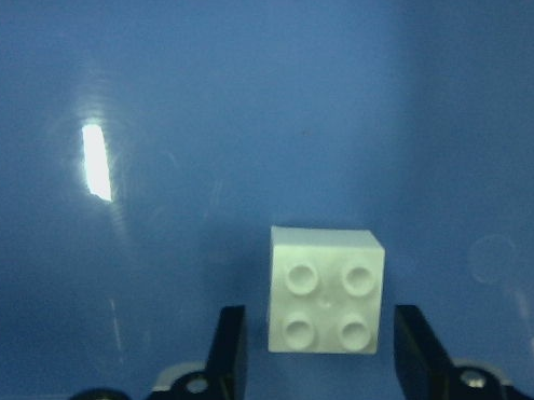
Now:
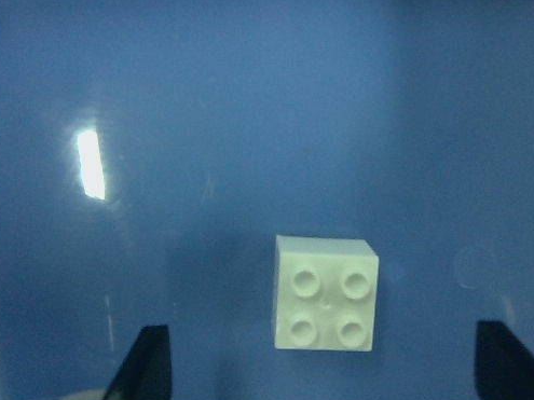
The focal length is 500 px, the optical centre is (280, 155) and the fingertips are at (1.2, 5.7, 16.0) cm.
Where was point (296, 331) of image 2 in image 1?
[291, 332]
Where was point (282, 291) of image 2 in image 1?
[276, 288]
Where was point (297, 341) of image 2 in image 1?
[292, 343]
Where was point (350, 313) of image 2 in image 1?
[352, 311]
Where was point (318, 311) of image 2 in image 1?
[316, 309]
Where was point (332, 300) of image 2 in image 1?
[332, 297]
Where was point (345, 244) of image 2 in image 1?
[347, 235]
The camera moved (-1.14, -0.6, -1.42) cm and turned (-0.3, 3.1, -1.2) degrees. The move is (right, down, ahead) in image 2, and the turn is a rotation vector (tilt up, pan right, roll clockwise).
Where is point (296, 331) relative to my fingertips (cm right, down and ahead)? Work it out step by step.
In image 1: (291, 332)
Lens distortion: small
Without the rotation = (291, 332) rotated by (0.3, -3.1, 1.2) degrees = (260, 329)
Shift in x = 260 - 296 = -36 px
Pixels from centre = 260 - 280 = -20 px
Depth = (focal length * move right - pixels from centre * move ahead) / shift = (500 * (-1.14) - (-20) * (-1.42)) / (-36) = (-570 - 28.4) / (-36) = -598.4 / (-36) = 16.6 cm
Right of the camera = (x - centre x) * depth / focal length = (296 - 280) * 16.6 / 500 = 0.5 cm
Down from the camera = (y - centre y) * depth / focal length = (331 - 155) * 16.6 / 500 = 5.8 cm
Offset = (right, down, depth) - fingertips = (0.5, 5.8, 16.6) - (1.2, 5.7, 16.0) = (-0.7, 0.1, 0.6) cm
Between the fingers? maybe
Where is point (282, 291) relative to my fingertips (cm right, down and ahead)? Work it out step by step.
In image 1: (276, 288)
Lens distortion: small
Without the rotation = (276, 288) rotated by (0.3, -3.1, 1.2) degrees = (246, 285)
Shift in x = 246 - 282 = -36 px
Pixels from centre = 246 - 280 = -34 px
Depth = (focal length * move right - pixels from centre * move ahead) / shift = (500 * (-1.14) - (-34) * (-1.42)) / (-36) = (-570 - 48.28) / (-36) = -618.28 / (-36) = 17.2 cm
Right of the camera = (x - centre x) * depth / focal length = (282 - 280) * 17.2 / 500 = 0.1 cm
Down from the camera = (y - centre y) * depth / focal length = (291 - 155) * 17.2 / 500 = 4.7 cm
Offset = (right, down, depth) - fingertips = (0.1, 4.7, 17.2) - (1.2, 5.7, 16.0) = (-1.1, -1.0, 1.2) cm
Between the fingers? maybe
